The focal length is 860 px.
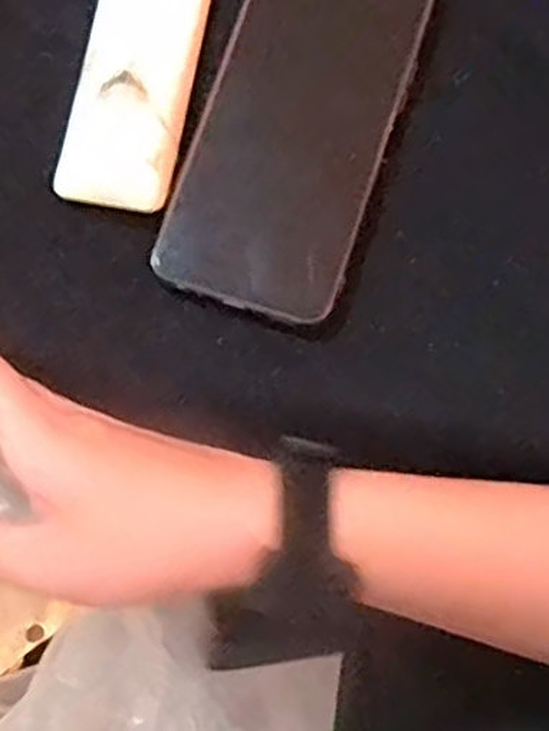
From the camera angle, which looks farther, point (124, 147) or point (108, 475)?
point (124, 147)

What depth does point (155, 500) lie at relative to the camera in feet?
0.969

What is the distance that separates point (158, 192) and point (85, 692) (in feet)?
1.259

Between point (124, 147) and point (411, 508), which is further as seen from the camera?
point (124, 147)

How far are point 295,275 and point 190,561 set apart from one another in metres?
0.128

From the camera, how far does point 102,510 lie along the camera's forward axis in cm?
29.4

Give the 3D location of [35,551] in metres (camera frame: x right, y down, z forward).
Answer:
(-0.083, 0.065, 0.291)

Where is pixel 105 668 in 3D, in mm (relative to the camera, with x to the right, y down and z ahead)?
(-121, 217, 595)

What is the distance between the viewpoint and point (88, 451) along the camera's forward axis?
0.304 m

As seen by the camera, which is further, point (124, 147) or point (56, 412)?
point (124, 147)

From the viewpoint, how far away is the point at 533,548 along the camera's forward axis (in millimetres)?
306

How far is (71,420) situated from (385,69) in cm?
19.6

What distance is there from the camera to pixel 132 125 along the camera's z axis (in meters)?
0.356

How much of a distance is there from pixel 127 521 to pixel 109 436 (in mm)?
35

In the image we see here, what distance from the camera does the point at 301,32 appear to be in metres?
0.375

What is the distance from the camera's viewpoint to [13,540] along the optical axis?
0.295m

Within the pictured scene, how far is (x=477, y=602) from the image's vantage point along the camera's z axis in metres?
0.312

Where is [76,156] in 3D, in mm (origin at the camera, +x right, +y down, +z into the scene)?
(-81, -85, 358)

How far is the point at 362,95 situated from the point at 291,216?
0.191ft

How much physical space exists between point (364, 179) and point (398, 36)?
0.213 feet

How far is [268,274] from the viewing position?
1.167ft
